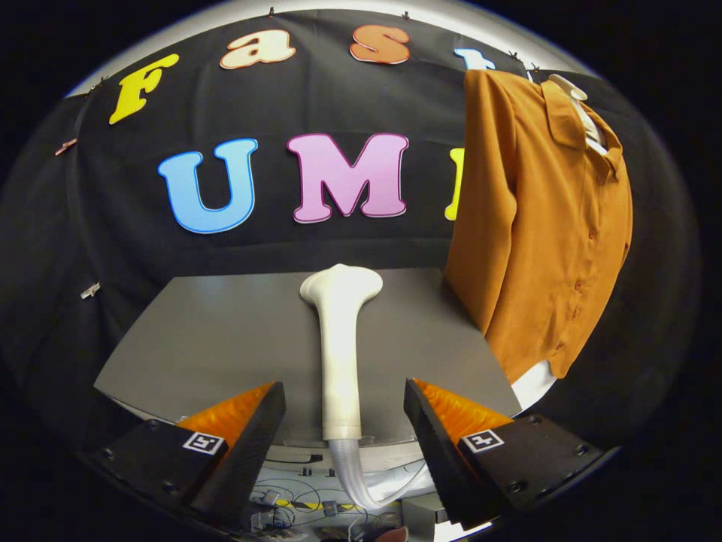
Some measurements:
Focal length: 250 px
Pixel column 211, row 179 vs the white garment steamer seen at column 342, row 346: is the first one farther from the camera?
Yes.
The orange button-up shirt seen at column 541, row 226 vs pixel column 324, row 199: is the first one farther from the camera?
No.
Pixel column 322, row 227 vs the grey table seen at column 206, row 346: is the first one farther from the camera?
Yes.
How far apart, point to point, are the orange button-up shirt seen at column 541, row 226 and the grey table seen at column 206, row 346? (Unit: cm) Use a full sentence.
The actual distance between the orange button-up shirt seen at column 541, row 226 and the grey table seen at column 206, row 346 is close to 44.8cm.
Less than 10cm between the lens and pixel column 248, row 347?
No.
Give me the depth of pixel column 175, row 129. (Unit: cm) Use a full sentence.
In camera coordinates, pixel column 175, row 129 has a depth of 43.7cm.
